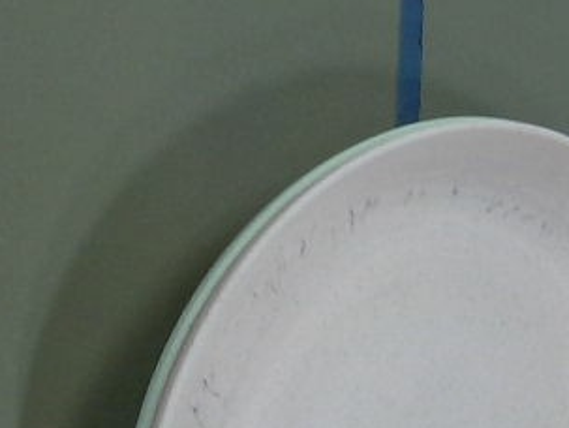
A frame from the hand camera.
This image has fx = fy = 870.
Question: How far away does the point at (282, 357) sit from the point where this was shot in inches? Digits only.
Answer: 10.2

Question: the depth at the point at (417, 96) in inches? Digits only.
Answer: 11.6

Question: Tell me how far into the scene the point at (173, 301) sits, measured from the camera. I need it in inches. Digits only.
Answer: 10.1

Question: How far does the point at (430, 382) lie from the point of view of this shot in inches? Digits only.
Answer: 11.4

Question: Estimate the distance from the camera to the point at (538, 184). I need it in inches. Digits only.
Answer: 11.3

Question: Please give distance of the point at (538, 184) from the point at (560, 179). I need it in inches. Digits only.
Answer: 0.3

